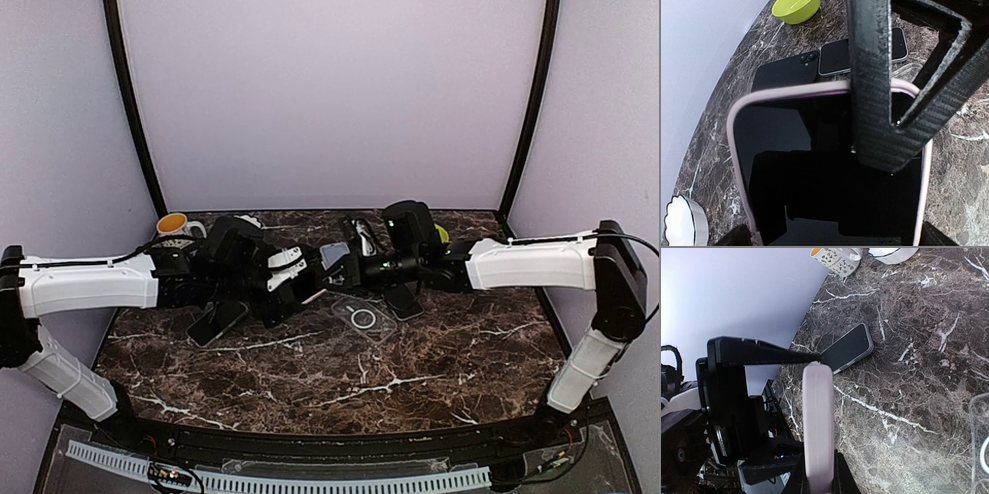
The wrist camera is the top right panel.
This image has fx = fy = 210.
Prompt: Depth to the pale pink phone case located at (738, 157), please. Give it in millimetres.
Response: Around 79 mm

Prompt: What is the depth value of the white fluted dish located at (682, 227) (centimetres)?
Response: Around 34.0 cm

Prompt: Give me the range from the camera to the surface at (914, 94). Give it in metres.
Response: Around 0.063 m

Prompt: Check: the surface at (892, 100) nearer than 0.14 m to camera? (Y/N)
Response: Y

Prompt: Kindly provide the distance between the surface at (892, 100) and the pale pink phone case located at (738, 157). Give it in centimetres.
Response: Around 6.2 cm

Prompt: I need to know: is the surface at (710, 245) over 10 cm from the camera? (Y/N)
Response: Y

